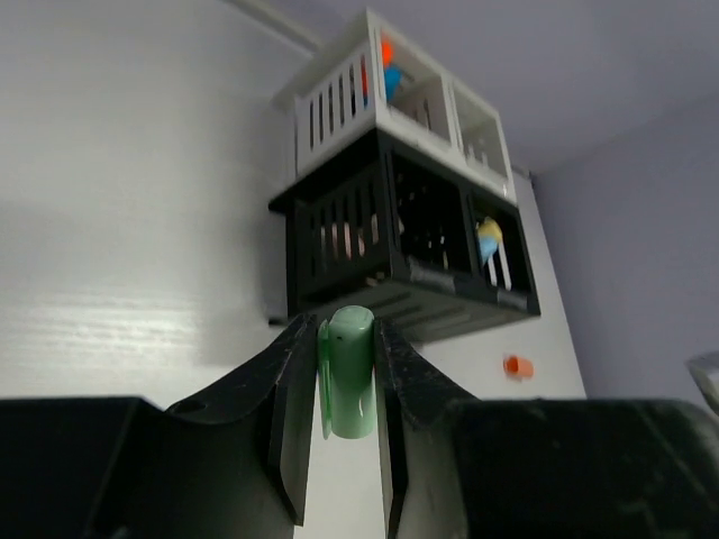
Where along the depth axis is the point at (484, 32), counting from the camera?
Maybe 523 mm.

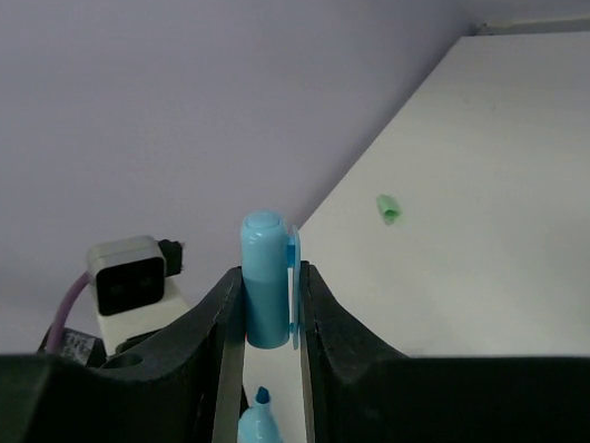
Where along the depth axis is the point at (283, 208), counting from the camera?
Maybe 759 mm.

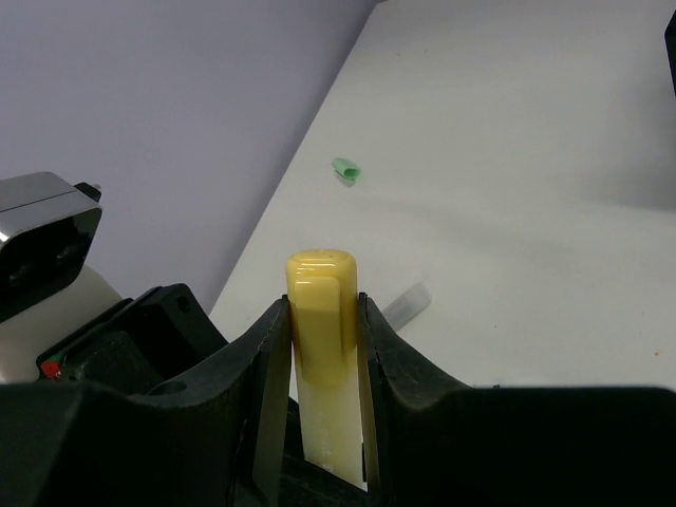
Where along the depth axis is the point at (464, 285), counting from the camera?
Maybe 366 mm.

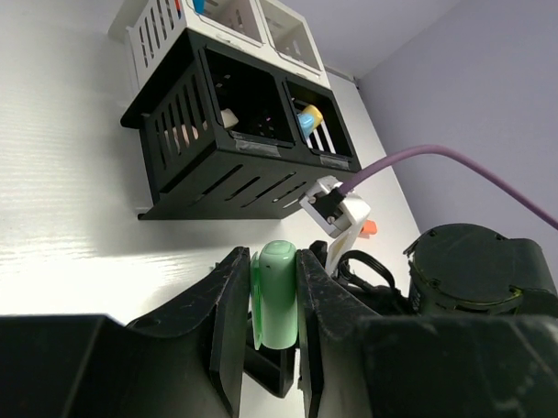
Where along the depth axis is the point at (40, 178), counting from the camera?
Maybe 280 mm.

